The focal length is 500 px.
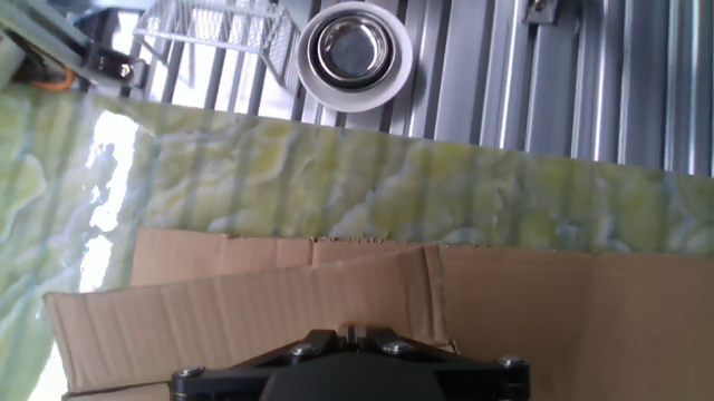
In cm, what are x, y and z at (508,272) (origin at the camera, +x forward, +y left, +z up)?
(41.0, -12.0, -6.2)

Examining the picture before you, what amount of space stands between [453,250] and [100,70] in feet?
1.08

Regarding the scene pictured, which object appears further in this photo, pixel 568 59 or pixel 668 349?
pixel 568 59

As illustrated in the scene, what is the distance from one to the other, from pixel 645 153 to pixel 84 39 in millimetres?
477

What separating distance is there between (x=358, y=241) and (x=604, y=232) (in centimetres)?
20.4

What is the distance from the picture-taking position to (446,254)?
1.357 ft

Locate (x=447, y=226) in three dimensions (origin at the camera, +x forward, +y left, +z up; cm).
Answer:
(42.0, -7.3, -2.5)

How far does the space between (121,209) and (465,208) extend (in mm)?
288

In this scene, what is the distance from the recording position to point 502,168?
0.43m

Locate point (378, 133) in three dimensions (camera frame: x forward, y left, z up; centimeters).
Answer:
(43.3, -1.6, 5.5)

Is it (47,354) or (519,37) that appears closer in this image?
(47,354)

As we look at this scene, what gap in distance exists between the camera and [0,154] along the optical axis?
42.9cm

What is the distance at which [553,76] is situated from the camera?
0.45m

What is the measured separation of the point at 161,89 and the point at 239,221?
13.6 centimetres

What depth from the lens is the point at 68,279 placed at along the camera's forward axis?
0.41 m

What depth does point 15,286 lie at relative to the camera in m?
0.41

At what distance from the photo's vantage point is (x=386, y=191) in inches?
16.72

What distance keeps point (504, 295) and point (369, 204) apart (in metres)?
0.13

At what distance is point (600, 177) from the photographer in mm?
428

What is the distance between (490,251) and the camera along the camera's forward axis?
1.359ft
